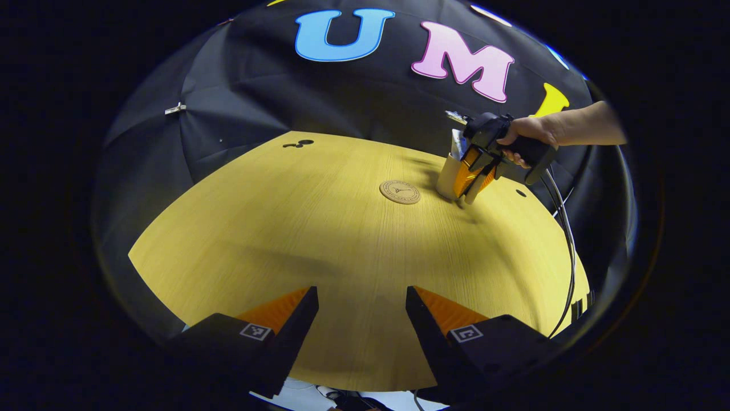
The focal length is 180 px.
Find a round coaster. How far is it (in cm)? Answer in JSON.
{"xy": [396, 190], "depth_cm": 38.2}
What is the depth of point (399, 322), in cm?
16.4
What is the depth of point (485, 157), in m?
0.266
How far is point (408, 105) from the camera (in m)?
0.504
